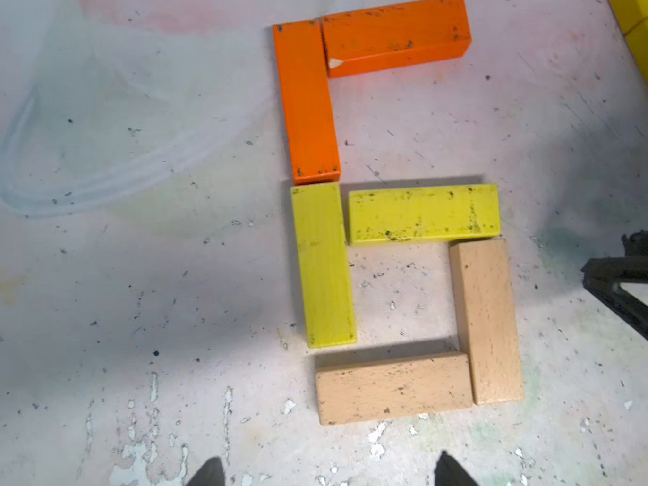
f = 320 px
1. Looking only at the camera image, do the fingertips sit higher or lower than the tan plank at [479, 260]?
lower
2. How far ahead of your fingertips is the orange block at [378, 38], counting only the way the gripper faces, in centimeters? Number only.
16.9
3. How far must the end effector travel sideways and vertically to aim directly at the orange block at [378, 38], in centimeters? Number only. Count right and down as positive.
[2.9, -12.3]
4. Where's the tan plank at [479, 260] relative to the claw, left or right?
right
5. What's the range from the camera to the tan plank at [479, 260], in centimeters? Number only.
18.7
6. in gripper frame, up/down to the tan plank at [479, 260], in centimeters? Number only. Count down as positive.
-1.3
